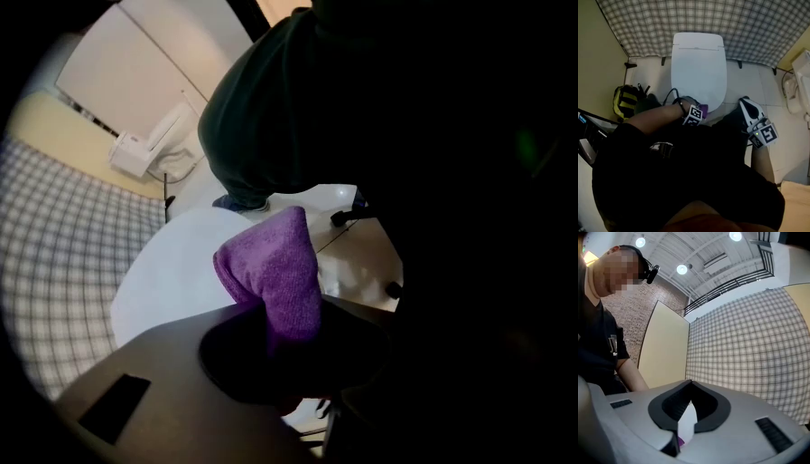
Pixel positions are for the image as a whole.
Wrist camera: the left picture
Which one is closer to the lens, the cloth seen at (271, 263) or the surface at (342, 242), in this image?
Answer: the cloth seen at (271, 263)
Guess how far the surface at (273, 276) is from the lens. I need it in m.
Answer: 0.082 meters
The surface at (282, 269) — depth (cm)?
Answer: 8.3 centimeters
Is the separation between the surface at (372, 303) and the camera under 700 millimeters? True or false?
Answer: true
